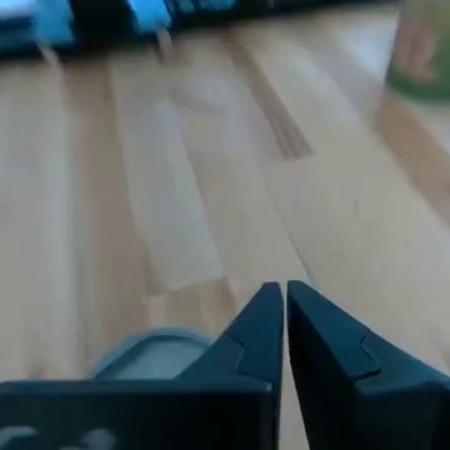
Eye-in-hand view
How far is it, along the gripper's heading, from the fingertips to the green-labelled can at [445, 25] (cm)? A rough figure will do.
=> 21cm ahead.
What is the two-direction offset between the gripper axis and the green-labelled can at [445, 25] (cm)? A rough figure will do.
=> Go 13cm to the right and 9cm up.
